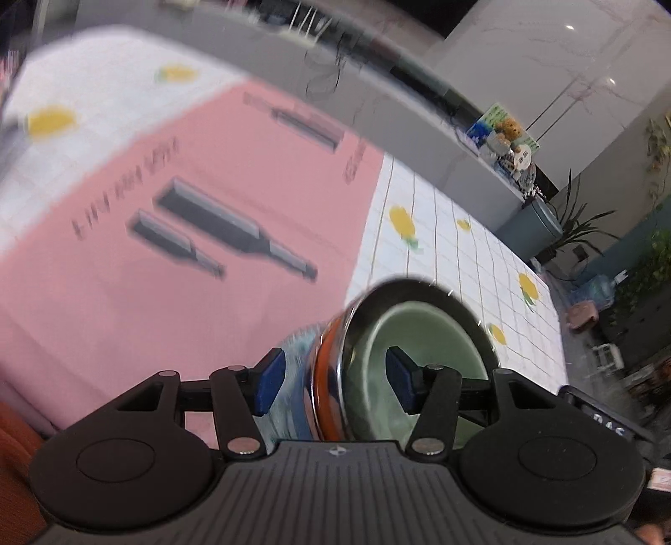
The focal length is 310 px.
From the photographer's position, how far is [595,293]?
1726 millimetres

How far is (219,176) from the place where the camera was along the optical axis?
307 mm

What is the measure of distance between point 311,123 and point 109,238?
0.369 meters

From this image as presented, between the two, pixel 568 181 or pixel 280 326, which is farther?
pixel 568 181

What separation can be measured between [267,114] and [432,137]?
117.3cm

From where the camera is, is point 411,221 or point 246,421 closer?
point 246,421

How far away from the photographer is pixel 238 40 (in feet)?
3.804

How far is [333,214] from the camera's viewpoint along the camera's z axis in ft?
1.190

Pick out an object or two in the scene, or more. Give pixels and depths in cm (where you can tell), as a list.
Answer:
- pink mat (167,293): 21.4 cm
- green bowl (373,335)
- blue bowl (294,403)
- grey counter (420,125): 133.6 cm

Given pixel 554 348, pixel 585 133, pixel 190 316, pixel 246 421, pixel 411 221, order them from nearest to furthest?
pixel 246 421, pixel 190 316, pixel 411 221, pixel 554 348, pixel 585 133

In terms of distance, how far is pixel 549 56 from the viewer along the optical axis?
3.398 ft

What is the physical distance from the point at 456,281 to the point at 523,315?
0.628 ft

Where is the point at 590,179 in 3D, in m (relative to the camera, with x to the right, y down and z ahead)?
(1.596, -0.595, 1.414)

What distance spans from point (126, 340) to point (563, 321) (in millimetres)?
2215

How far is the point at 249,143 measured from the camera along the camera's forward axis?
364 mm

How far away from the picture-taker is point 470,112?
56.89 inches

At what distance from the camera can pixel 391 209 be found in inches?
17.20

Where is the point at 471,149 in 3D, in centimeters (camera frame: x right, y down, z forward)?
(69.7, -63.5, 141.0)
